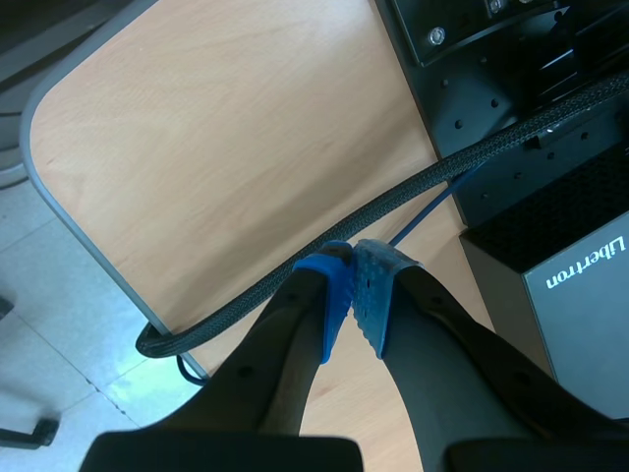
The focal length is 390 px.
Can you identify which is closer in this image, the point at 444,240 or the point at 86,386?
the point at 444,240

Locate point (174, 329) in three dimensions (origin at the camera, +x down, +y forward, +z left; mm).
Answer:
(64, 286, 106)

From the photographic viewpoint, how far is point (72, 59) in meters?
0.217

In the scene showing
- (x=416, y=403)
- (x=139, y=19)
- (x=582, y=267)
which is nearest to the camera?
(x=416, y=403)

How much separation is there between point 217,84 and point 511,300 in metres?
0.247

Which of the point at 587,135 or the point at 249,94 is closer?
the point at 249,94

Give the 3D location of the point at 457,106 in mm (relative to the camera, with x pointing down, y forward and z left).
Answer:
(-95, 266, -96)

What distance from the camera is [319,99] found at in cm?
25.3

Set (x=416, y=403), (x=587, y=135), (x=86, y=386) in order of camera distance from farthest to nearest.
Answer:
(x=86, y=386), (x=587, y=135), (x=416, y=403)

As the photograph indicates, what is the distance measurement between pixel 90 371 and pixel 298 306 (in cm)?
117.3

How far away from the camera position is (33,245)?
2.944ft

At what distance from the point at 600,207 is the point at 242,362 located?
0.275 metres

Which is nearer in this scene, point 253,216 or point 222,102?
point 222,102

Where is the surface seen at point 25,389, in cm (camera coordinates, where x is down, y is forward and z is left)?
(38.9, 101.7, 77.8)

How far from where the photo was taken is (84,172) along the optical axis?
0.780 feet

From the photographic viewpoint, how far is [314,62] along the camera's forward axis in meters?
0.244

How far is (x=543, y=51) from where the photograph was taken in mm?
261

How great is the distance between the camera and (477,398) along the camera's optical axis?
69mm

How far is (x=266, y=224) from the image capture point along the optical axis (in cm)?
27.4

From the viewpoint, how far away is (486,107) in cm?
27.0

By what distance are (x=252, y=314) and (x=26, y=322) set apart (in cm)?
95.6

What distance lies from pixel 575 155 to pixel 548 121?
98 millimetres

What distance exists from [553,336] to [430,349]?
0.225 metres
